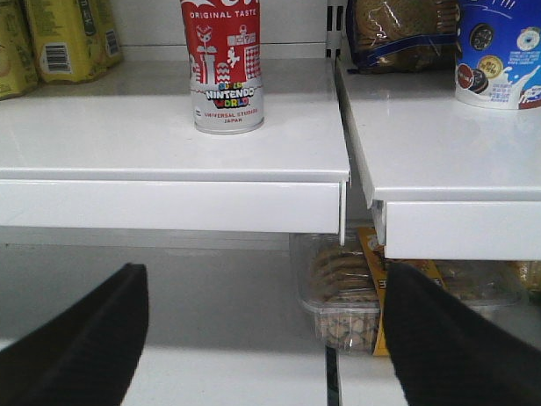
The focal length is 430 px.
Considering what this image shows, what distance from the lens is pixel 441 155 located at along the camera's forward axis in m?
0.257

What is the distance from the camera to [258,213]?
25.1cm

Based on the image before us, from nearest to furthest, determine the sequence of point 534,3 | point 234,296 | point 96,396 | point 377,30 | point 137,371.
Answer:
point 96,396, point 534,3, point 377,30, point 137,371, point 234,296

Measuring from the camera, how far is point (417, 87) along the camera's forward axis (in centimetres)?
39.4

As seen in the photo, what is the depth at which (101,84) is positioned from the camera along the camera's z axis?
0.448m

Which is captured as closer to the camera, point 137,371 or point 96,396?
point 96,396

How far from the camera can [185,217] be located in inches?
10.11

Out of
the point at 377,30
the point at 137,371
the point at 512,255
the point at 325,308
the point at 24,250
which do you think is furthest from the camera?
the point at 24,250

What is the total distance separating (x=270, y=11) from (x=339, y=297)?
1.129 feet

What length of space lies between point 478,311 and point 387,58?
10.66 inches

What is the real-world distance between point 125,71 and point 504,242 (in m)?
0.437

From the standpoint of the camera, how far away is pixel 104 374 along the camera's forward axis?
9.2 centimetres

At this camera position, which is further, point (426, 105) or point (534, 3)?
point (426, 105)

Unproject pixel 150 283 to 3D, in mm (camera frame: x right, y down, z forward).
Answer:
(-175, 117, 638)

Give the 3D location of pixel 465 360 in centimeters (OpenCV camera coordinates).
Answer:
(3.5, 2.8, 7.9)

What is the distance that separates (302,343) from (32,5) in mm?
461

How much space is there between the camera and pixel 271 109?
0.356m

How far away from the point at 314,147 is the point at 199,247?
1.526 ft

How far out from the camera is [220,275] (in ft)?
2.124

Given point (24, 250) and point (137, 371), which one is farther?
point (24, 250)

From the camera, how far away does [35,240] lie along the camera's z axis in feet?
2.406

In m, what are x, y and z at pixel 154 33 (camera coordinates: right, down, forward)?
(-0.146, -0.213, 0.541)

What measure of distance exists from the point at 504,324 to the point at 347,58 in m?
0.379
